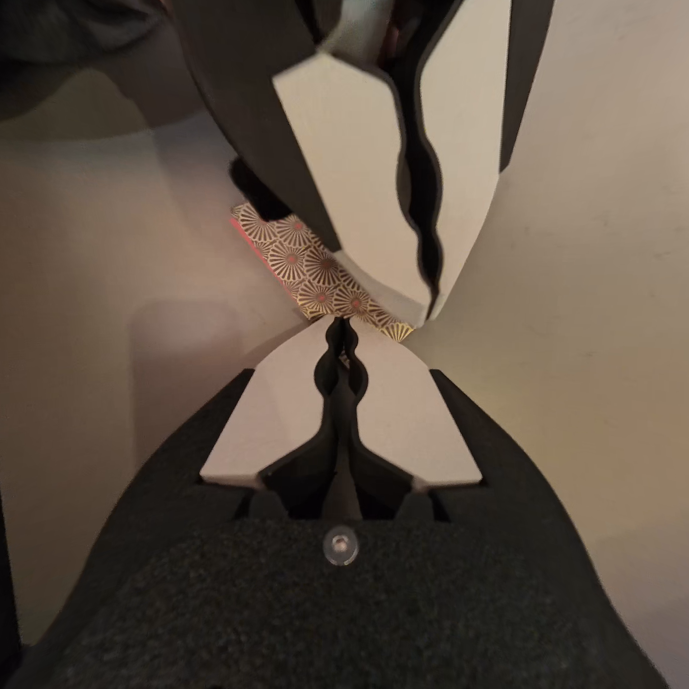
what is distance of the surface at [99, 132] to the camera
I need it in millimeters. 152 millimeters.
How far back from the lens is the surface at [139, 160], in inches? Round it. 6 inches.
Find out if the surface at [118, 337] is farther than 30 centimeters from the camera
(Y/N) N.
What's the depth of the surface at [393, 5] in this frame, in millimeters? 78 millimeters.
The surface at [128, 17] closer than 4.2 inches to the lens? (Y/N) N.
